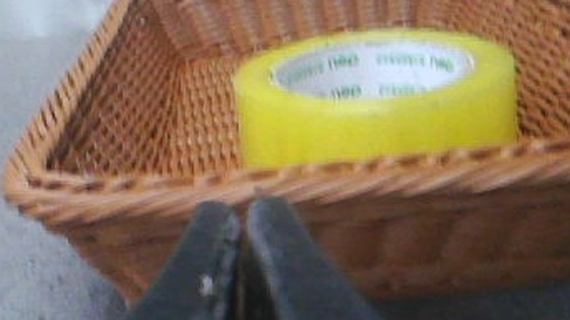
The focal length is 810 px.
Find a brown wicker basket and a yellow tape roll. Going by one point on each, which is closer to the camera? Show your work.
Brown wicker basket: at (557, 221), depth: about 24.9 cm
Yellow tape roll: at (439, 105), depth: about 27.8 cm
Comparison: 24.9 < 27.8
Closer to the camera: brown wicker basket
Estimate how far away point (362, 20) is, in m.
0.535
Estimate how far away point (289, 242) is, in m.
0.097
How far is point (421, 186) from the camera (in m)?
0.227
